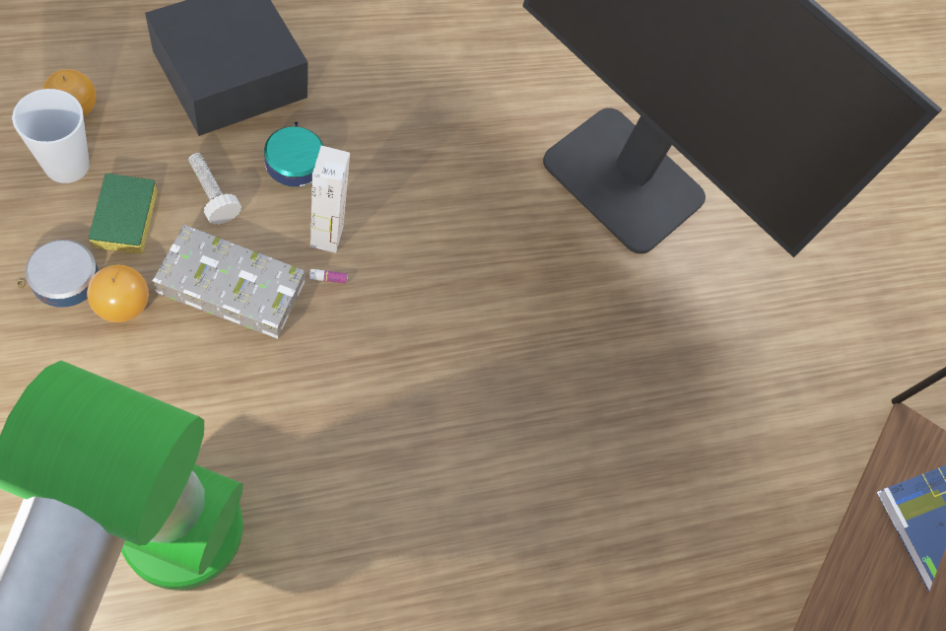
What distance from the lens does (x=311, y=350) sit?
1.280 m

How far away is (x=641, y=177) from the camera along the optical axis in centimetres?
145.0

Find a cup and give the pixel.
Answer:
(53, 124)

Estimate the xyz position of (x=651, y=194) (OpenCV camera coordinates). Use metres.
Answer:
(0.272, -0.183, 1.463)

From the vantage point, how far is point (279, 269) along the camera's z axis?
1279mm

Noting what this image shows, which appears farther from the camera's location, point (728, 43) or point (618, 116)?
point (618, 116)

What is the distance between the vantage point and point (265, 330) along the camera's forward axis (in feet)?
4.152

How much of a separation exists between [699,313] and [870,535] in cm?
37.9

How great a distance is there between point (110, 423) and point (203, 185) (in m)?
0.674

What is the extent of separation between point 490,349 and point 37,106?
2.219 ft

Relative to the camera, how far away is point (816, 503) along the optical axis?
1.309 m

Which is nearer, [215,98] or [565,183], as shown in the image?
[215,98]

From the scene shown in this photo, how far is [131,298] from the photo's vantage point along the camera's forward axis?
47.53 inches

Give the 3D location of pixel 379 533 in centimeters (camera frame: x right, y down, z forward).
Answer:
(-11.6, 27.1, 119.5)

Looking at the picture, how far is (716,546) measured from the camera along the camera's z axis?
1261 millimetres

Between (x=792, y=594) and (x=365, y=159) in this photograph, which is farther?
(x=365, y=159)

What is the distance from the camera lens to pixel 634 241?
1423mm

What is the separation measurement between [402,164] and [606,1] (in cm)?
37.2
